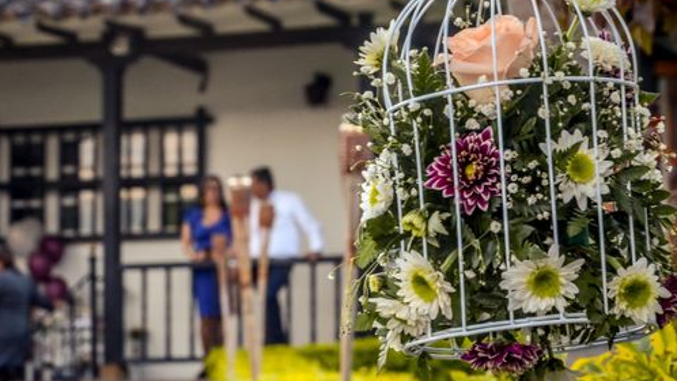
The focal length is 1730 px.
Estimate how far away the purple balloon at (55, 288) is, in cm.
1603.1
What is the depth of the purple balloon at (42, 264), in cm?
1620.3
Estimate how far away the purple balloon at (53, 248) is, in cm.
1639.1
